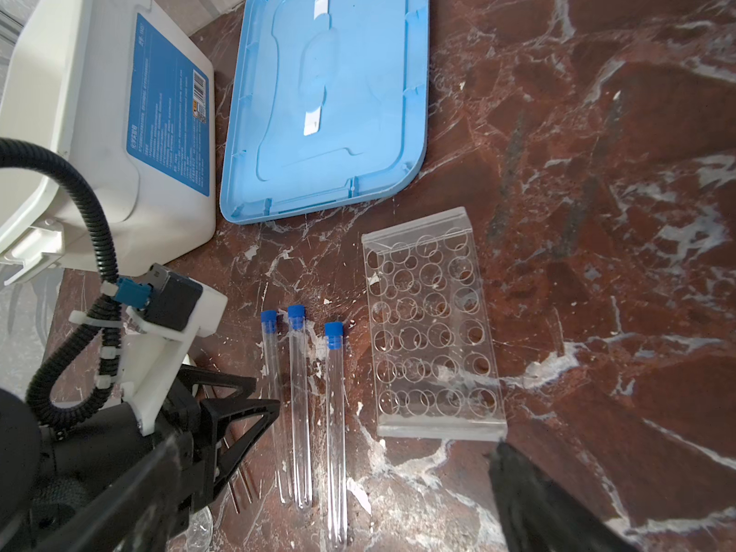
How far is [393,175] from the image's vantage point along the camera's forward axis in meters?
0.277

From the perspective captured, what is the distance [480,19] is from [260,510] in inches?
17.47

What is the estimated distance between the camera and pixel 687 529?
17.3 centimetres

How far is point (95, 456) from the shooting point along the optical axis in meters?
0.155

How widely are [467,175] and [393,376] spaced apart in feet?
0.516

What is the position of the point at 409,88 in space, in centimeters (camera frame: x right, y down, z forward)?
(3.5, -15.5, 28.2)

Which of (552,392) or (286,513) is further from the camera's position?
(286,513)

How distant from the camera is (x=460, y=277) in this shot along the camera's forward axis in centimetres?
23.6

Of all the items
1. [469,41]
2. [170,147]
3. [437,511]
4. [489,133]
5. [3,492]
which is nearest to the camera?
[3,492]

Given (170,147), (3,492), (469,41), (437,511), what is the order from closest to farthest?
(3,492) < (437,511) < (469,41) < (170,147)

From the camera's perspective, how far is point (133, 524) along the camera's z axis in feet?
0.218

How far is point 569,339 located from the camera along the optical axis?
0.207 meters

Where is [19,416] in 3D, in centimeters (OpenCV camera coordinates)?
(-13.4, 5.0, 10.3)

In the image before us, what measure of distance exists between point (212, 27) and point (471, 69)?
44.7 centimetres

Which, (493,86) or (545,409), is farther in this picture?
(493,86)

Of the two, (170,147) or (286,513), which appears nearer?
(286,513)

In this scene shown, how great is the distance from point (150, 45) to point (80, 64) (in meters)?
0.122

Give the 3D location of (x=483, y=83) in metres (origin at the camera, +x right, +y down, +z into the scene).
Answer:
(0.090, -0.143, 0.262)

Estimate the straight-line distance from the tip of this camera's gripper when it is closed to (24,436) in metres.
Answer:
0.117

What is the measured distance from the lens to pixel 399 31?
0.985ft

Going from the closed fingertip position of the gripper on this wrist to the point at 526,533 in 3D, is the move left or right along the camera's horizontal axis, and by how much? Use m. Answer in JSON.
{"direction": "right", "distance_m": 0.053}

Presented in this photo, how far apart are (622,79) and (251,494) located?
0.417m

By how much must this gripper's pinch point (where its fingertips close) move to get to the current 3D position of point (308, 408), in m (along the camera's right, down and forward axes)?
(-0.041, 0.059, 0.178)

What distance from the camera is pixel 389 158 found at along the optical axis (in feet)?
0.917

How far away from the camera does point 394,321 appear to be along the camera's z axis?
253mm

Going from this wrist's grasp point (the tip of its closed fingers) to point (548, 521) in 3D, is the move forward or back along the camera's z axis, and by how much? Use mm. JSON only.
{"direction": "back", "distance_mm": 19}

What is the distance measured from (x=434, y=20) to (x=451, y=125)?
10.5cm
